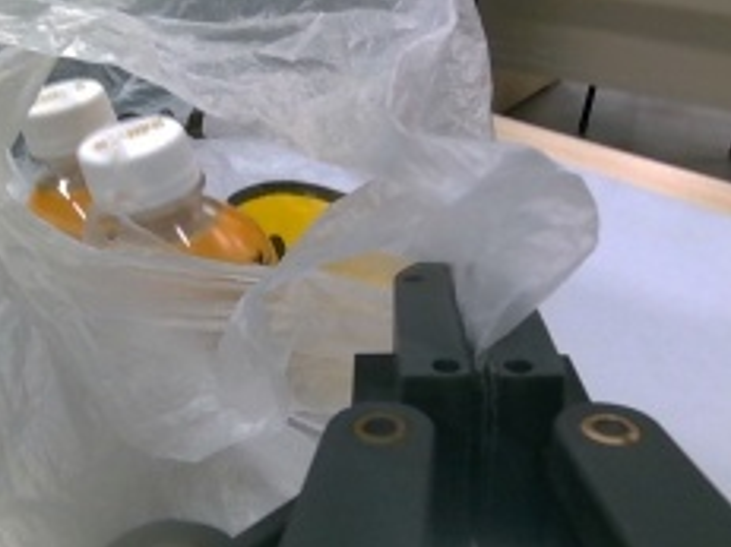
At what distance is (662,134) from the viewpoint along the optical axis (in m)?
1.994

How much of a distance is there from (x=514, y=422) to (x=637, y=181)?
443 millimetres

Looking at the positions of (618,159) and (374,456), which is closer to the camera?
(374,456)

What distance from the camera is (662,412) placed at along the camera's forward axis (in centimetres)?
29.5

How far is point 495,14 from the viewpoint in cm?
175.4

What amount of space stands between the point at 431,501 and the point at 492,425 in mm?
21

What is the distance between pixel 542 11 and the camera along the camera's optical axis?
5.417ft

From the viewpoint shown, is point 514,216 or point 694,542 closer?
point 694,542

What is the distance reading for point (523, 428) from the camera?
0.079m

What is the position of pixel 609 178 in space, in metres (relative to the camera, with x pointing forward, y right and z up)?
(0.457, 0.164, 0.064)

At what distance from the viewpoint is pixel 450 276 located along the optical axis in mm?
113

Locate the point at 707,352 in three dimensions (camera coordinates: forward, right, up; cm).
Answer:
(31.8, 16.2, -3.7)

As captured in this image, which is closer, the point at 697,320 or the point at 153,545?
the point at 153,545

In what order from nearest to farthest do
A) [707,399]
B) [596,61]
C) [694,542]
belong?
[694,542], [707,399], [596,61]

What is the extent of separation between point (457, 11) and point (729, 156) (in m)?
1.953

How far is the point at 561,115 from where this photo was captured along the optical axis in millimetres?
2210

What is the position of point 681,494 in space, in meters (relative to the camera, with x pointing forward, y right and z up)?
(0.059, 0.028, -0.019)

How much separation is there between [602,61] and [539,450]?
1.701 meters

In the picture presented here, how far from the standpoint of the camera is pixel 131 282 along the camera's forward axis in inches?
5.37

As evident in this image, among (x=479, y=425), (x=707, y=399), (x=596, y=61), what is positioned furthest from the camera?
(x=596, y=61)

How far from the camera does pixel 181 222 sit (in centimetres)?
19.0

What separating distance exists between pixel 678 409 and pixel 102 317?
0.823ft
